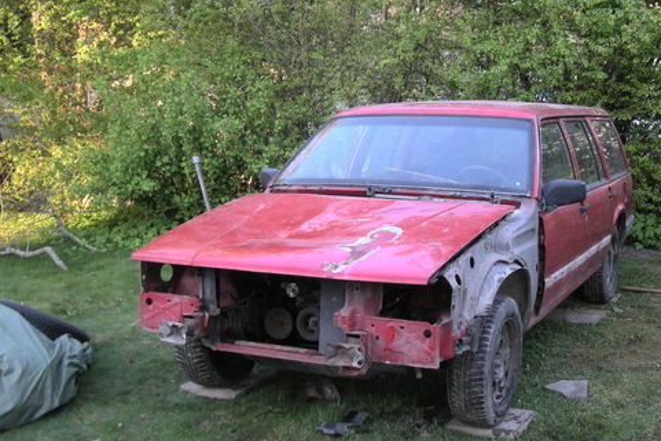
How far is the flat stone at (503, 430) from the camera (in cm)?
422.1
